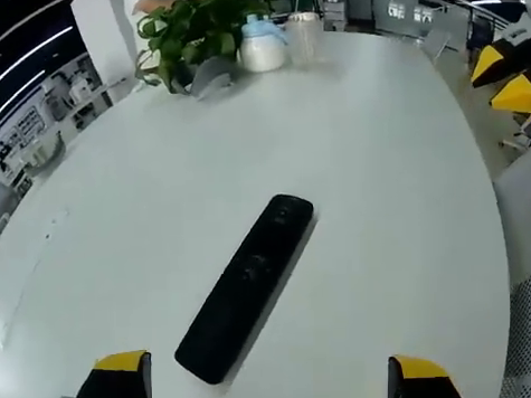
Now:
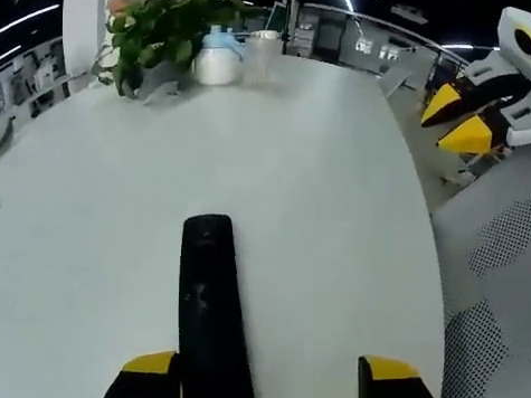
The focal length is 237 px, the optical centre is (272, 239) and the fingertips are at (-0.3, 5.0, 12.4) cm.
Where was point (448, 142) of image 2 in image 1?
[500, 101]
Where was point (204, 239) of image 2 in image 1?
[279, 218]
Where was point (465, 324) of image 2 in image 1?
[526, 294]
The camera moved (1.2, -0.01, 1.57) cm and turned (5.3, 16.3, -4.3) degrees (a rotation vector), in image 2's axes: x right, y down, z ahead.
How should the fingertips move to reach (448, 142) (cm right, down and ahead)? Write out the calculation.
In image 1: (500, 101)
Lens distortion: too large to triangulate
Estimated depth: about 13.4 cm
Right of the camera: about 13.7 cm
Down from the camera: about -7.5 cm
Offset = (right, down, depth) - fingertips = (13.7, -7.5, 13.4) - (-0.3, 5.0, 12.4) = (14.0, -12.5, 1.0) cm
Between the fingers? no
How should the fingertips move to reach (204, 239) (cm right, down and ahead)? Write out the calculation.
In image 1: (279, 218)
Lens distortion: too large to triangulate
Estimated depth: about 15.9 cm
Right of the camera = (x - centre x) * depth / focal length = (204 - 272) * 15.9 / 237 = -4.6 cm
Down from the camera = (y - centre y) * depth / focal length = (239 - 239) * 15.9 / 237 = 0.0 cm
Offset = (right, down, depth) - fingertips = (-4.6, 0.0, 15.9) - (-0.3, 5.0, 12.4) = (-4.3, -5.0, 3.5) cm
Between the fingers? no
